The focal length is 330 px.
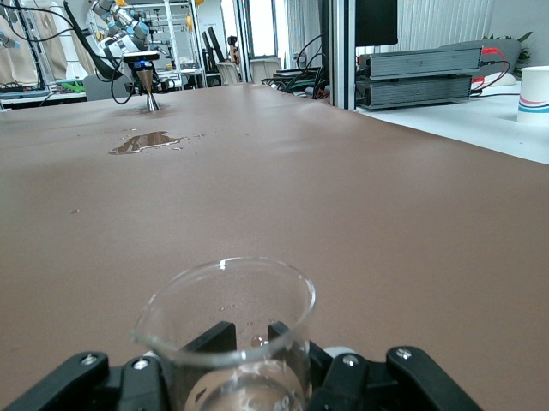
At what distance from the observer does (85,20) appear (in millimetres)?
1067

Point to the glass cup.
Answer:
(230, 338)

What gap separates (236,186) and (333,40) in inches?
17.22

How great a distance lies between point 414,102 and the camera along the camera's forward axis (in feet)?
2.528

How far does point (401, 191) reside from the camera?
0.312 m

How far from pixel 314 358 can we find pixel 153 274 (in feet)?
0.471

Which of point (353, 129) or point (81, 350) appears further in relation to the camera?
point (353, 129)

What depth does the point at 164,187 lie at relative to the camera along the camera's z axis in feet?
1.230

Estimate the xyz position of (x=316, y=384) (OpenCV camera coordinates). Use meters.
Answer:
(0.011, 0.050, 0.093)

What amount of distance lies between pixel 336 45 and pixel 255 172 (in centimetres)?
38.5

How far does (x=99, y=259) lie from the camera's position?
0.808ft

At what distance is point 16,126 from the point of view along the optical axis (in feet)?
3.184

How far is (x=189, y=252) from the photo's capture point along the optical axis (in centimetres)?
24.5

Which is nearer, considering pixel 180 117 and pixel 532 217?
pixel 532 217

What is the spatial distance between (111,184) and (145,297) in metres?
0.250

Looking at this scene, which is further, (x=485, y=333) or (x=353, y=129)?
(x=353, y=129)

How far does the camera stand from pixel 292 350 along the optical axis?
12.1 cm

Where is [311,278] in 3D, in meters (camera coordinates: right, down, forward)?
(0.022, 0.044, 0.204)
